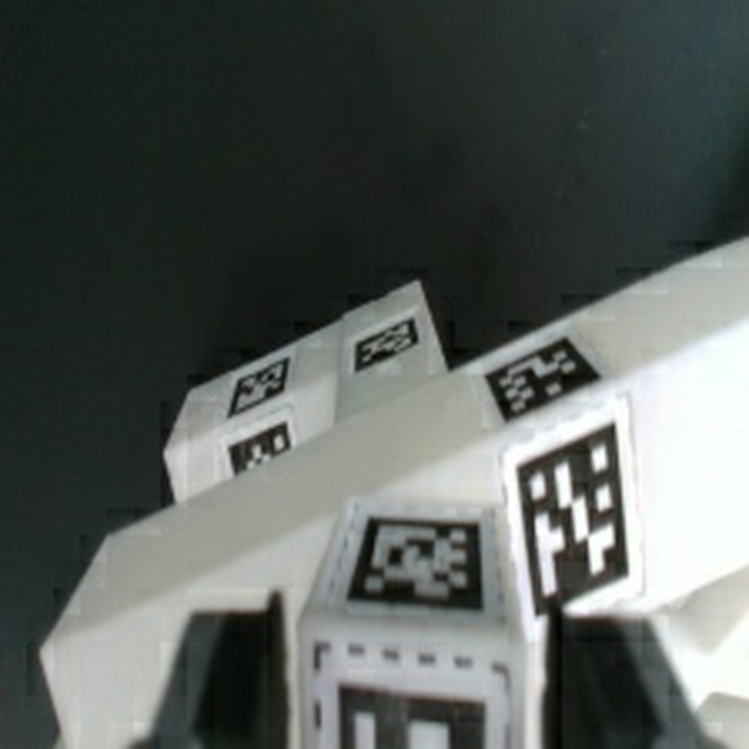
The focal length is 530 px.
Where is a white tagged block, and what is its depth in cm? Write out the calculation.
Position in the image: (406, 640)
Edges: (302, 625), (503, 625)
Size in pixels = 503 - 302 = 201 px
Actual size ≈ 2.3 cm
Depth = focal length × actual size / size in pixels = 530 × 2.3 / 201 = 6.1 cm
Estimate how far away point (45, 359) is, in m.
0.199
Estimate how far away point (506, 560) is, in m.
0.072
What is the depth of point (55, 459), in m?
0.205
